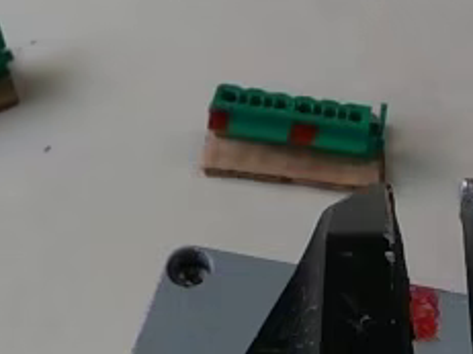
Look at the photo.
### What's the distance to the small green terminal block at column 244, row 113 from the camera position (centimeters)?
22.0

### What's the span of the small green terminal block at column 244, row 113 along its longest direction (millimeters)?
48

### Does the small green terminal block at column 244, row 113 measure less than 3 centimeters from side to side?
Yes

